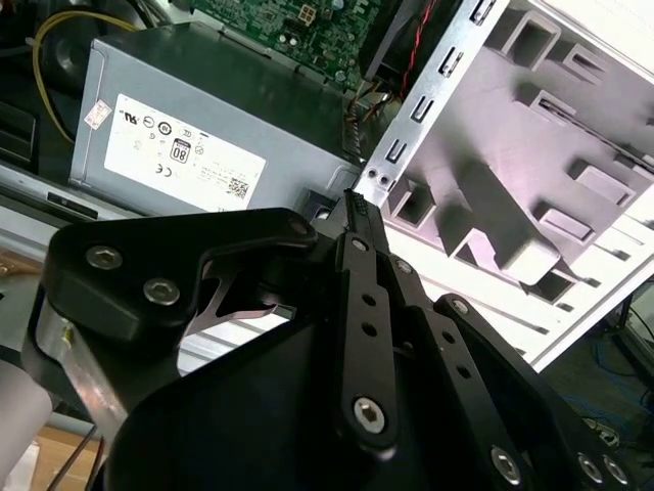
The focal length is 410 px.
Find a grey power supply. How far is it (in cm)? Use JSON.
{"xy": [195, 134], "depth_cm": 20.4}
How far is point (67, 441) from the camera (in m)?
0.83
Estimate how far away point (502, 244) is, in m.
0.27
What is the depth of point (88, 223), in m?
0.08
